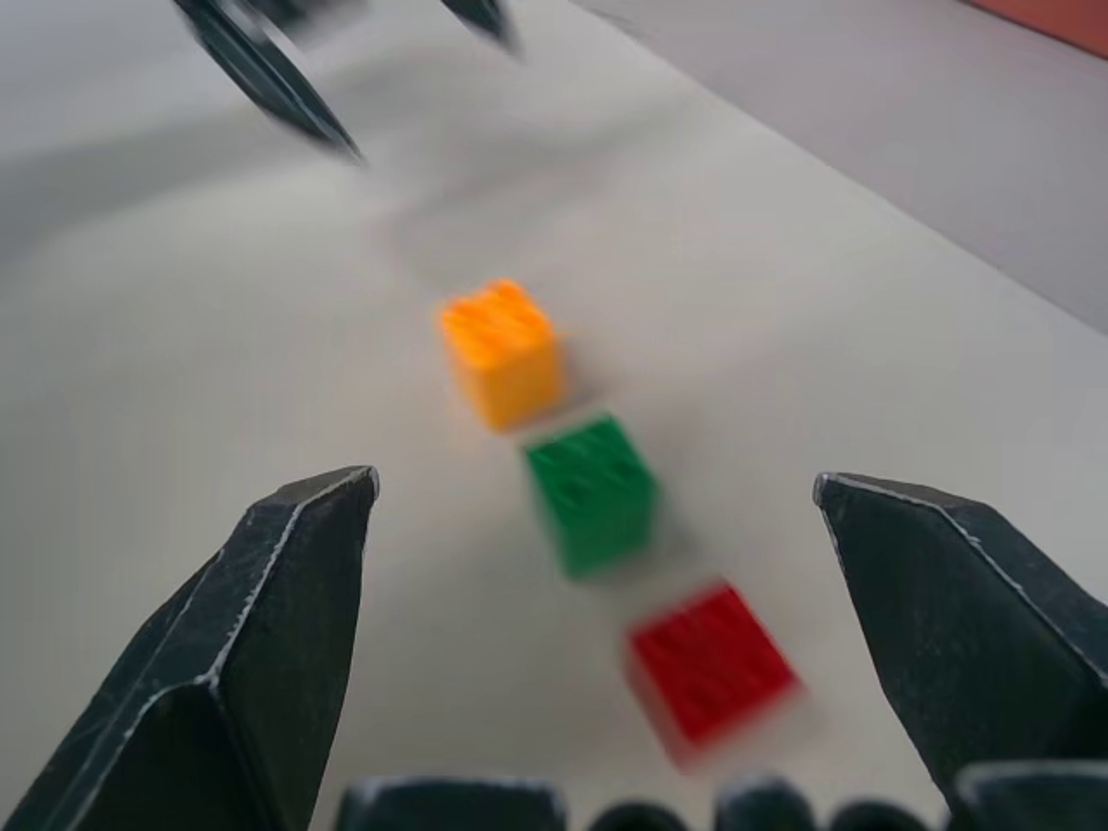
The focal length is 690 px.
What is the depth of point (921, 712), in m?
0.079
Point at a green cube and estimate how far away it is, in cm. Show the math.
Location: (598, 492)
Opposite edges: (572, 431), (622, 559)
Apparent span = √((622 − 572)² + (559 − 431)²) = 137 px
Real span ≈ 4.1 cm
Distance = focal length × real span / apparent span = 690 × 4.1 / 137 = 20.6 cm
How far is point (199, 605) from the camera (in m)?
0.064
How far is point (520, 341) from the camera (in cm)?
22.2
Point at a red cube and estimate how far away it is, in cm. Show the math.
Location: (705, 667)
Opposite edges: (644, 706), (761, 628)
Apparent span = √((761 − 644)² + (706 − 628)²) = 141 px
Real span ≈ 3.6 cm
Distance = focal length × real span / apparent span = 690 × 3.6 / 141 = 17.6 cm
